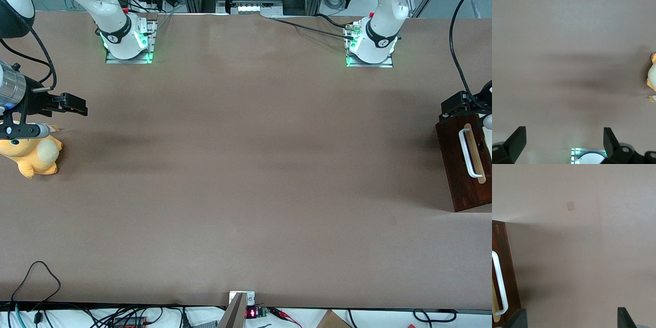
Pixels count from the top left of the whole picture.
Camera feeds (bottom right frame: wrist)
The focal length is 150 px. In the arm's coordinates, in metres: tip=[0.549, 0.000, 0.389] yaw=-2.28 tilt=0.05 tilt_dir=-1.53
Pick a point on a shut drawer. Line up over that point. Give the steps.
Shut drawer: pixel (492, 275)
Spot straight below the gripper: (574, 253)
Gap right in the image ≈ -0.210 m
Gap up in the image ≈ -0.033 m
Image right, in the arm's axes = (cos(yaw), sin(yaw)) = (cos(-2.28), sin(-2.28)) = (-0.651, -0.759)
Image up, in the arm's axes = (-sin(yaw), cos(yaw)) = (0.759, -0.651)
Move = gap right · image right + gap up · image up = -0.210 · (-0.651, -0.759) + (-0.033) · (0.759, -0.651) = (0.112, 0.181) m
New position = tip + move = (0.549, 0.000) + (0.112, 0.181) = (0.661, 0.181) m
Distance to move = √(0.112² + 0.181²) = 0.213 m
Lined up already (within 0.02 m)? 0.213 ≥ 0.02, so no
